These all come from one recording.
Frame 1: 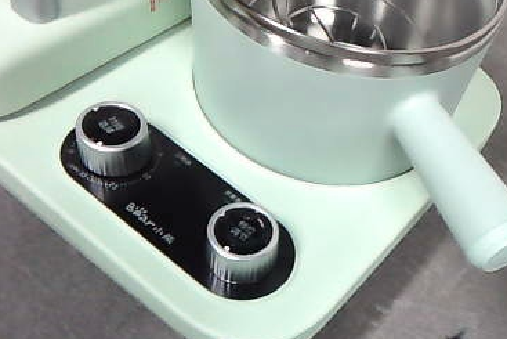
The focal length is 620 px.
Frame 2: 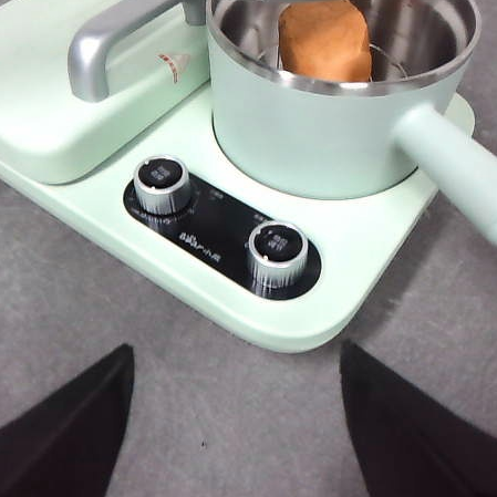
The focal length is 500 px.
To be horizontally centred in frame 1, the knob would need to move right.
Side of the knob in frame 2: left.
